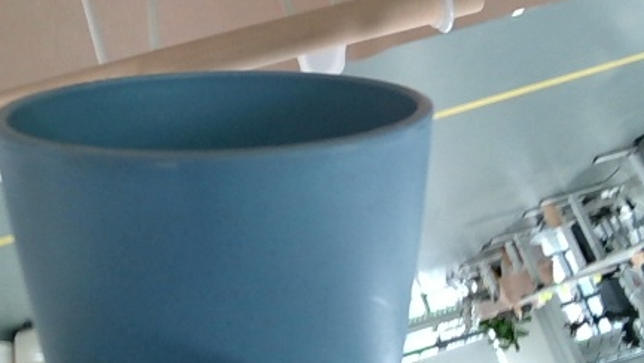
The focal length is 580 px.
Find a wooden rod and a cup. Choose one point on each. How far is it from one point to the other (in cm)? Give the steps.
Wooden rod: at (139, 61), depth: about 18.1 cm
Cup: at (214, 304), depth: about 9.2 cm
Difference in the image plane: about 6.6 cm
Depth difference = 18.1 - 9.2 = 8.9 cm
Total distance = sqrt(difference in the image plane^2 + depth difference^2) = sqrt(6.6^2 + 8.9^2) = 11.1 cm
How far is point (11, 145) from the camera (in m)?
0.089
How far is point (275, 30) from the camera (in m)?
0.183
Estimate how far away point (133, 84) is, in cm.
13.6
